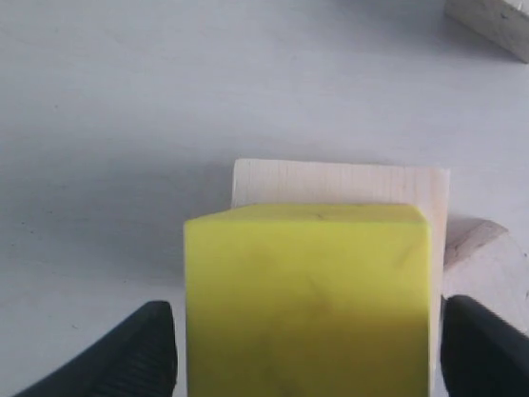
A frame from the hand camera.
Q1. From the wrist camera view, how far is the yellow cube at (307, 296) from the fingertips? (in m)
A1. 0.014

